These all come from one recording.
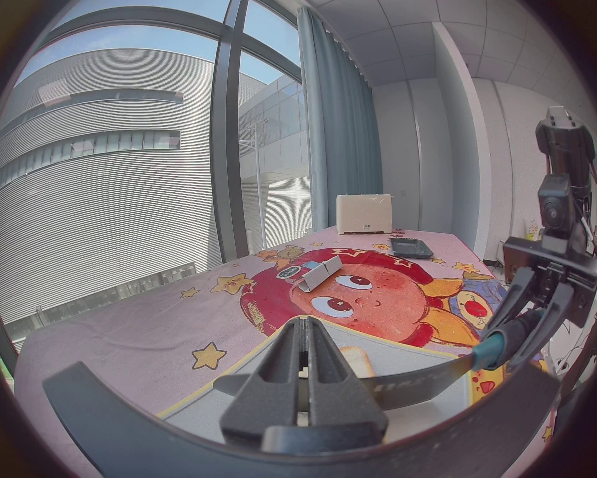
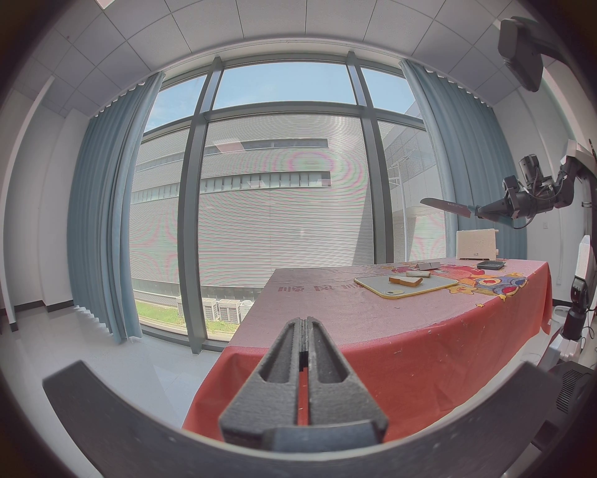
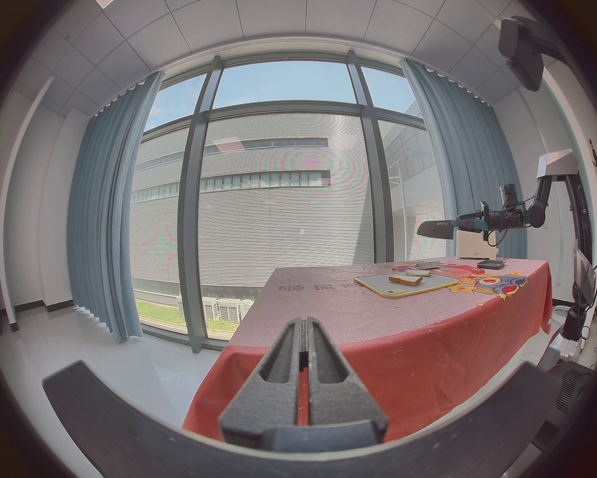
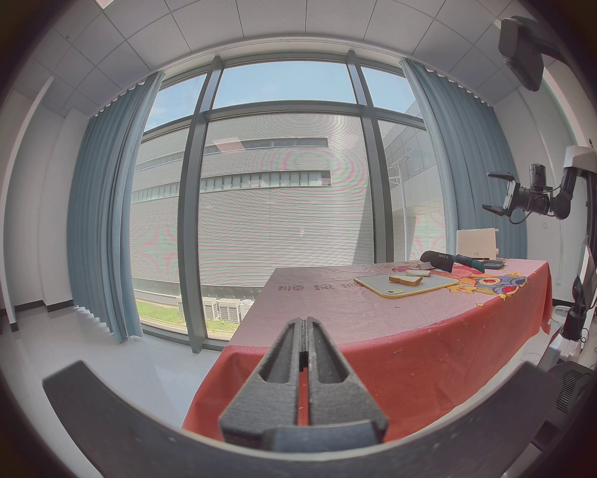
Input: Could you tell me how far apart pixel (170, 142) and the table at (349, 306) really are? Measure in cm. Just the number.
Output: 191.5
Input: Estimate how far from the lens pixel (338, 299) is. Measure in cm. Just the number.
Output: 32.2
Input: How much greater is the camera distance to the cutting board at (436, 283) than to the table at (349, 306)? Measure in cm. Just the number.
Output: 5.5
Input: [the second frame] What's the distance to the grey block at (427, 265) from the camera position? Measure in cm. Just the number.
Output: 52.2
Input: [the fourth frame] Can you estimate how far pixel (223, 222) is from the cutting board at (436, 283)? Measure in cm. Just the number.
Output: 133.3
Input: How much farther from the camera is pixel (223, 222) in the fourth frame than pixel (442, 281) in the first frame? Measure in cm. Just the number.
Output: 99.0
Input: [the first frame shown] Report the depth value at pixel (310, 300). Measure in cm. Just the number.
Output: 23.8
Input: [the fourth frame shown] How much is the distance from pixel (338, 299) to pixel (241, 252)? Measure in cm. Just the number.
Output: 105.5
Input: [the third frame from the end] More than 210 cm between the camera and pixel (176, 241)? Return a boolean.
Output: false
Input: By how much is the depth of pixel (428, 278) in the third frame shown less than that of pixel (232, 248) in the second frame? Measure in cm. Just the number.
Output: 84.0
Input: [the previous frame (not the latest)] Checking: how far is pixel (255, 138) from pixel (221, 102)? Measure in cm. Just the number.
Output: 63.0
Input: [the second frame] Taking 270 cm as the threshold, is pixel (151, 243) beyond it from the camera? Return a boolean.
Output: false
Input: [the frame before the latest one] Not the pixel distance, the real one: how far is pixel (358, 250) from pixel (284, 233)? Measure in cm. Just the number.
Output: 59.5
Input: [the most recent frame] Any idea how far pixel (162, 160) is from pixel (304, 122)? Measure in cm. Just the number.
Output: 138.8
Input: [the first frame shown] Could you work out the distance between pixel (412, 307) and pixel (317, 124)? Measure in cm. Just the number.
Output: 113.8
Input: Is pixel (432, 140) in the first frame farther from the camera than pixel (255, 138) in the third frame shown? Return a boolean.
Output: true
